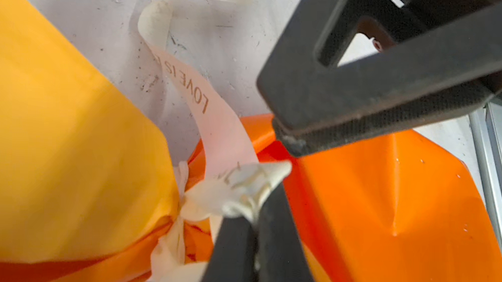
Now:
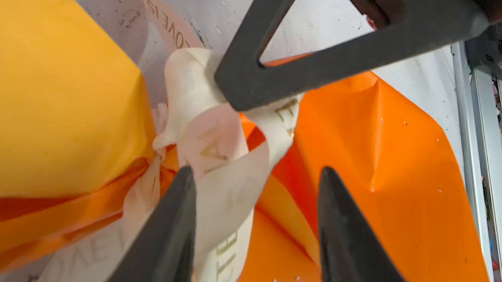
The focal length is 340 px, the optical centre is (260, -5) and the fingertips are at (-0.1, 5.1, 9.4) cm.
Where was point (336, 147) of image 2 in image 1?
[353, 191]
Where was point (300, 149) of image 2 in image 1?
[317, 195]
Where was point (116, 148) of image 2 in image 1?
[144, 207]
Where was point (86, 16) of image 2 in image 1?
[110, 84]
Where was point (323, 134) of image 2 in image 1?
[339, 179]
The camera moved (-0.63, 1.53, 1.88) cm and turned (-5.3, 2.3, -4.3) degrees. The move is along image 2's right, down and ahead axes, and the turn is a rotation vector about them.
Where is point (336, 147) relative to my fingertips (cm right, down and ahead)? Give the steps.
Same point in image 1: (353, 191)
Lens distortion: small, but non-square pixels can throw off triangulation
Depth by eye ≈ 17.8 cm
Right of the camera ≈ 4.0 cm
Down from the camera ≈ 7.4 cm
From the fingertips = (right, down, depth) - fingertips = (4.0, 7.4, 17.8) - (-0.1, 5.1, 9.4) = (4.1, 2.3, 8.4) cm
Between the fingers? no
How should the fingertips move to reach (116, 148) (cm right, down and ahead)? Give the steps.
Same point in image 1: (144, 207)
Lens distortion: small, but non-square pixels can throw off triangulation
Depth by eye ≈ 12.7 cm
Right of the camera ≈ -5.4 cm
Down from the camera ≈ 5.3 cm
From the fingertips = (right, down, depth) - fingertips = (-5.4, 5.3, 12.7) - (-0.1, 5.1, 9.4) = (-5.3, 0.2, 3.3) cm
Between the fingers? no
